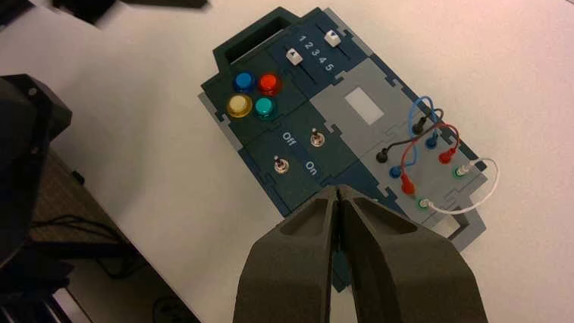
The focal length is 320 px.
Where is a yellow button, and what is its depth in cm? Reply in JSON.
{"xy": [239, 103], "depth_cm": 40.3}
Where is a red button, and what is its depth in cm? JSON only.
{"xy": [268, 80], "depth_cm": 41.0}
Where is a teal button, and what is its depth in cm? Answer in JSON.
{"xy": [264, 105], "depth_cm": 39.9}
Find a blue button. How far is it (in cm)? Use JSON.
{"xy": [244, 80], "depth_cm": 41.3}
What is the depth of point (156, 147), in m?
0.496
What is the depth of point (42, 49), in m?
0.575
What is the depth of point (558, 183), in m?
0.435
